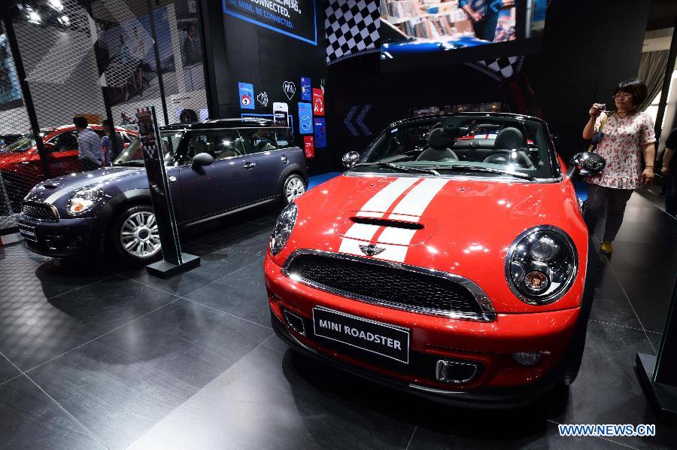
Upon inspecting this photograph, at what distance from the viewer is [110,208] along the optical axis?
2.79m

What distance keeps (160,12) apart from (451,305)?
6.96 metres

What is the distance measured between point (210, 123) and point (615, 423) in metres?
4.00

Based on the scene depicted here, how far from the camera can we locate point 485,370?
1.08 m

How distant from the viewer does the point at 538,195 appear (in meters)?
1.46

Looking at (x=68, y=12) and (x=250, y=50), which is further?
(x=250, y=50)

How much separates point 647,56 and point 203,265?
13048mm

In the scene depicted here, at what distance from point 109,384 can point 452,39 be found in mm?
7748

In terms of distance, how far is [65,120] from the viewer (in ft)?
17.9

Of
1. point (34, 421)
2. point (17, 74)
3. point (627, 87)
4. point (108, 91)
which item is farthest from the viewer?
point (108, 91)

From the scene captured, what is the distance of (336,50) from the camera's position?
27.5 ft

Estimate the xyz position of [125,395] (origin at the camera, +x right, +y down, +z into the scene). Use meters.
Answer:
(-0.98, 0.78, 1.55)

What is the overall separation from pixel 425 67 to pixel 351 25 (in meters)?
2.16

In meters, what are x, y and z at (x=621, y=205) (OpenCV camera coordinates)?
(2.29, -0.16, 2.72)

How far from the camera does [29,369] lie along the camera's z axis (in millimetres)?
1758

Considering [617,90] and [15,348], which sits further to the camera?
[617,90]

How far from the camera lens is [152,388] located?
1.58 metres

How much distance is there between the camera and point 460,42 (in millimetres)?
6828

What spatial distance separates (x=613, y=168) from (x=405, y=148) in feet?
5.50

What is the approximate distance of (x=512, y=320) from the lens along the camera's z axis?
40.5 inches

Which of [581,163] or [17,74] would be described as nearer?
[581,163]

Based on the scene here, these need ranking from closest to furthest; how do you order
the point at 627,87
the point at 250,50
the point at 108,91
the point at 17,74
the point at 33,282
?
the point at 627,87 < the point at 33,282 < the point at 17,74 < the point at 108,91 < the point at 250,50

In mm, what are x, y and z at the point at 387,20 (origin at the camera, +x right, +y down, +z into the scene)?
(1068, -4429, 7297)
